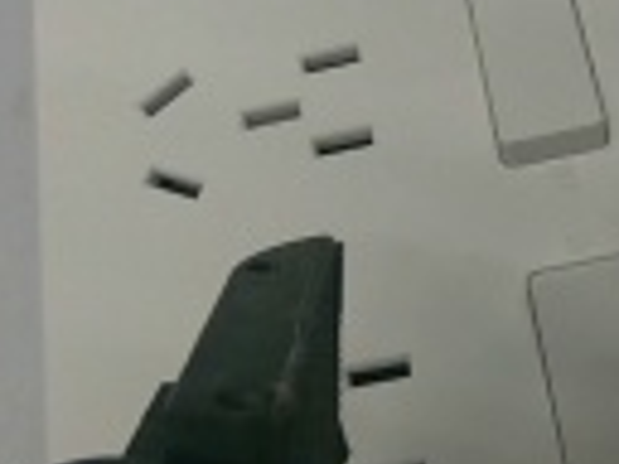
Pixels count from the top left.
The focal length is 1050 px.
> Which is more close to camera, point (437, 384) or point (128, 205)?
Pretty sure it's point (437, 384).
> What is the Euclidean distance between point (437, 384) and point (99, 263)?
Roughly 4.8 centimeters in a straight line.
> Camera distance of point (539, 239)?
Depth: 12.5 centimeters.
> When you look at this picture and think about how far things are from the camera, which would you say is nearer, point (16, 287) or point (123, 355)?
Point (123, 355) is the nearer one.
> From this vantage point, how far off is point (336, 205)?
That's 13.5 centimeters.
